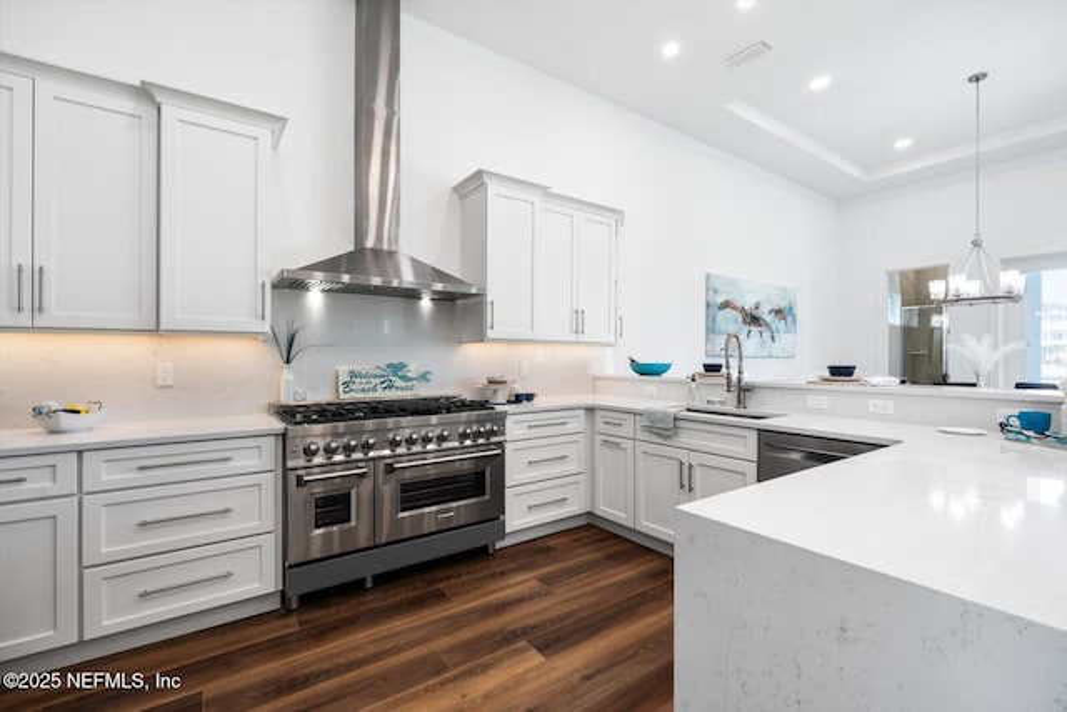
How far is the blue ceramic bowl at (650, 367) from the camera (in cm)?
384.0
